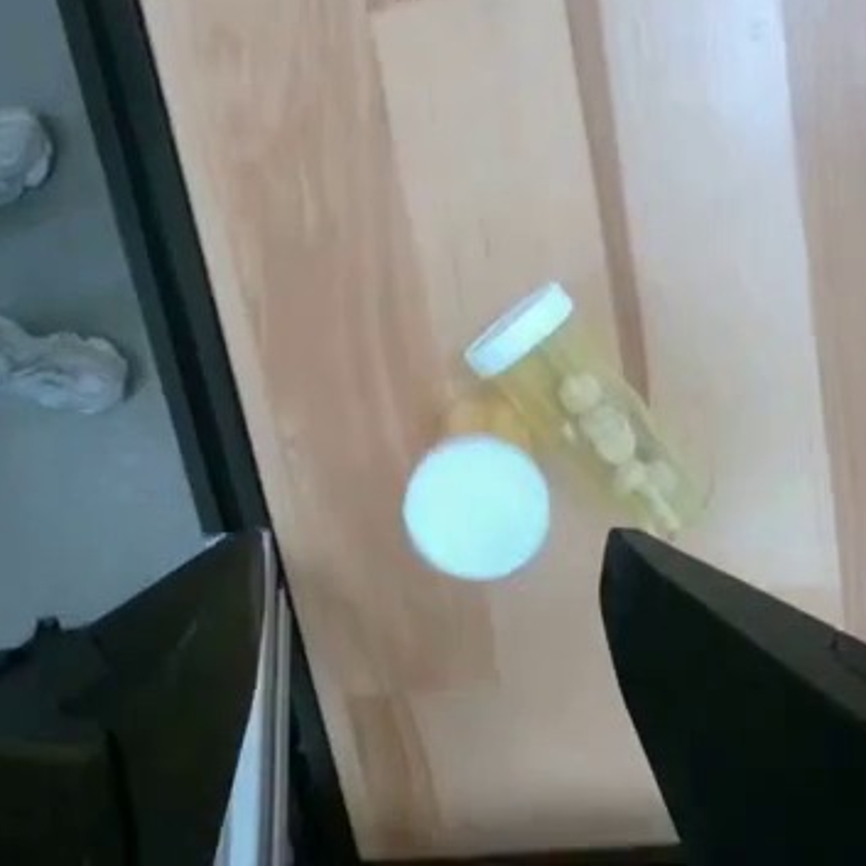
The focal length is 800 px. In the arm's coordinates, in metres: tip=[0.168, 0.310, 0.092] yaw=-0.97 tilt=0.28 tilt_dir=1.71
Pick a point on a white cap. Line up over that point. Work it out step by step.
White cap: pixel (477, 501)
Where the gripper would land: (469, 486)
Gap right in the image ≈ 0.002 m
Gap up in the image ≈ -0.003 m
Image right, in the arm's axes = (cos(yaw), sin(yaw)) = (cos(-0.97), sin(-0.97)) = (0.565, -0.825)
Image up, in the arm's axes = (-sin(yaw), cos(yaw)) = (0.825, 0.565)
Move = gap right × image right + gap up × image up = 0.002 × (0.565, -0.825) + (-0.003) × (0.825, 0.565) = (-0.001, -0.003) m
Goal = tip + move = (0.168, 0.310) + (-0.001, -0.003) = (0.167, 0.307) m
Distance to move = √((-0.001)² + (-0.003)²) = 0.003 m
Lined up before moving (within 0.02 m)? 0.003 < 0.02, so yes
